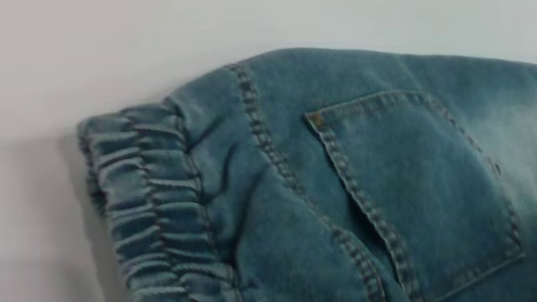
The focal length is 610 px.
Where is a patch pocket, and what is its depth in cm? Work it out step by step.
Position in the image: (416, 174)
Edges: (375, 94), (478, 280)
Size in the image = sqrt((478 - 375)**2 + (280 - 94)**2) = 213 px
True size ~ 12.2 cm
Depth = focal length * true size / size in the image = 610 * 12.2 / 213 = 34.9 cm
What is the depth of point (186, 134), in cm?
27.0
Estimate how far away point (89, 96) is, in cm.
28.1
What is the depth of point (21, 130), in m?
0.257
